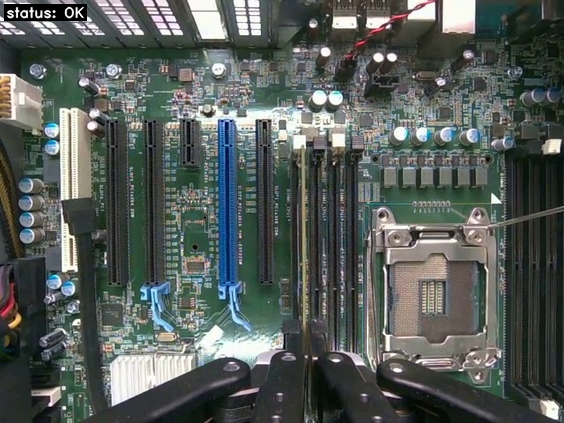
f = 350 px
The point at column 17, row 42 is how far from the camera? 0.186 m
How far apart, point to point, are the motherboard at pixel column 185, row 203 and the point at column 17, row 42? 0.124 m
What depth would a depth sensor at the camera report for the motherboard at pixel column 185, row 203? 0.196 m
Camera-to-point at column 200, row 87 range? 0.196 m
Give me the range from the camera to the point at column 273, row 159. 0.196 m
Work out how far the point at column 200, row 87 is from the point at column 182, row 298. 0.120 m
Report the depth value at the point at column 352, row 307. 0.197 m
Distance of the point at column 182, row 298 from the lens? 0.196 m
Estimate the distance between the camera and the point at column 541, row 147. 0.183 m
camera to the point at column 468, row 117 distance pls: 0.200 m
